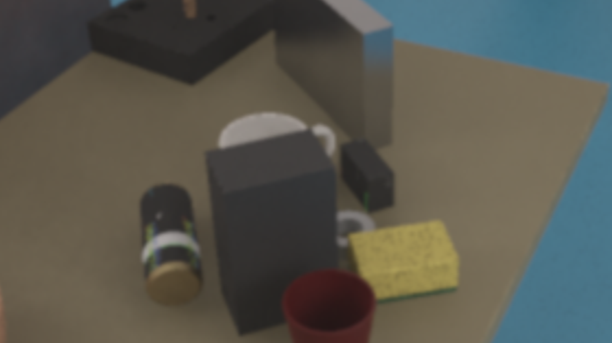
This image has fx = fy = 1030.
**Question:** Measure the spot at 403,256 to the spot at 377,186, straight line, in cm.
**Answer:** 12.1

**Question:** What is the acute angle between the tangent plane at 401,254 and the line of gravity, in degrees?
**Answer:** 90

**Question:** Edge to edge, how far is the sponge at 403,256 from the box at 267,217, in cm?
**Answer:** 2.0

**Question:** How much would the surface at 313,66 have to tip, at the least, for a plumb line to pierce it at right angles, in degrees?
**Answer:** 90

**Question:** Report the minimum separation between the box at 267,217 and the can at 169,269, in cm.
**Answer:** 1.5

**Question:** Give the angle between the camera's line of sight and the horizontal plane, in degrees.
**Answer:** 36

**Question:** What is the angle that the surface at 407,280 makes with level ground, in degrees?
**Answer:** 89

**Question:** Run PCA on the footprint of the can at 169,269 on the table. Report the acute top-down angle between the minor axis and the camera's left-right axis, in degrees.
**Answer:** 8

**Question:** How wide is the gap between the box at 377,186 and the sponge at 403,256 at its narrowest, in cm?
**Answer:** 7.3

